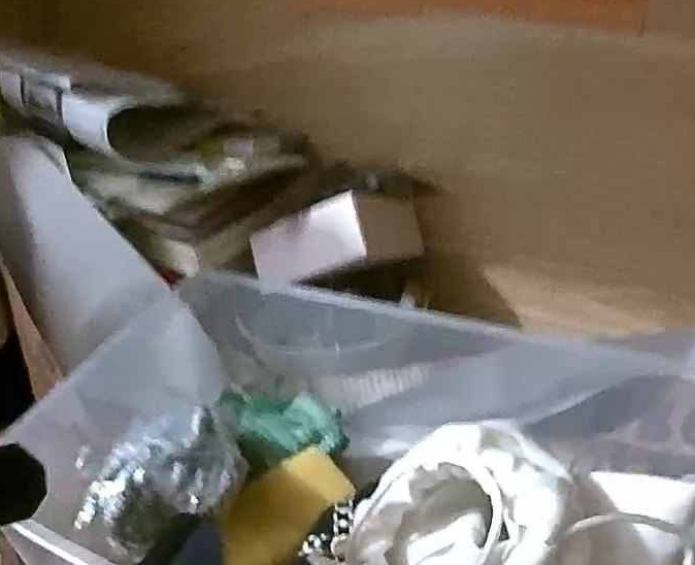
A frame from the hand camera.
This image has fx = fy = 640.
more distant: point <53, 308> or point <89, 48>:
Point <89, 48>.
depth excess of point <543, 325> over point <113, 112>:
0.059 m.
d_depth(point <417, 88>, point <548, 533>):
0.214 m.
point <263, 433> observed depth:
0.273 m.
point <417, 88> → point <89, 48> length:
0.302 m.
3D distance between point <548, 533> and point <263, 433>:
0.164 m.
